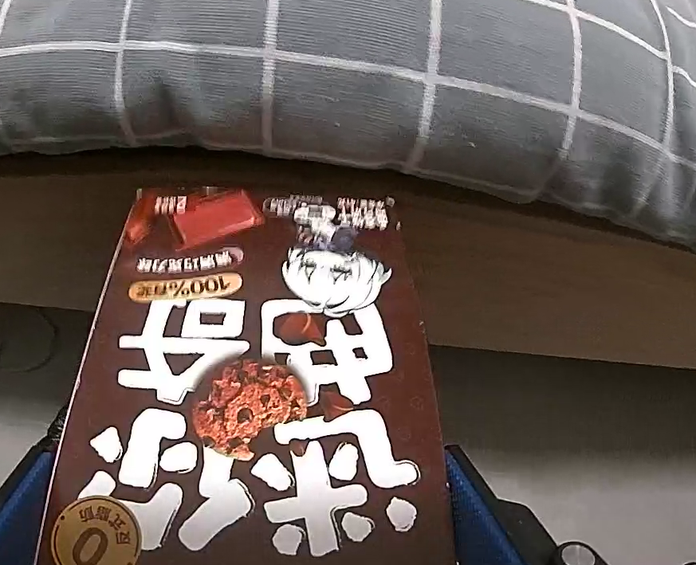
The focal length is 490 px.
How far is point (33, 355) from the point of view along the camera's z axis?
1.799ft

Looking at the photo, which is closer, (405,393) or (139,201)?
(405,393)

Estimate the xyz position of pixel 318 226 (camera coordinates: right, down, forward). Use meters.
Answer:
(-0.009, -0.018, 0.154)

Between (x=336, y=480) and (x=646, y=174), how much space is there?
0.159 meters

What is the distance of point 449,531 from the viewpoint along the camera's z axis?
0.311 feet

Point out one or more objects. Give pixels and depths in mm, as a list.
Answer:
- cookie box [245,441]: 103 mm

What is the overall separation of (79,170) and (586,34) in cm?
21.3

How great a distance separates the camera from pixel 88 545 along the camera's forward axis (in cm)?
7.9

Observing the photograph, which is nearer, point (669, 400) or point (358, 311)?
point (358, 311)

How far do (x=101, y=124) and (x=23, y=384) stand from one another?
0.546 meters

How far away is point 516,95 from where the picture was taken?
144mm

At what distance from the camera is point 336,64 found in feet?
0.454

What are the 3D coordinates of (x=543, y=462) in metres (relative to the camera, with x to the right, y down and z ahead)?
(0.267, 0.226, 0.583)

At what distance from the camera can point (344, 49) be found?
13.7 centimetres

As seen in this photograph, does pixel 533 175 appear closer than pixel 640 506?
Yes

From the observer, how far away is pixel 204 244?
0.143 meters

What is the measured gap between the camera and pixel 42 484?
8.9 cm

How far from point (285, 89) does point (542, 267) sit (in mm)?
174
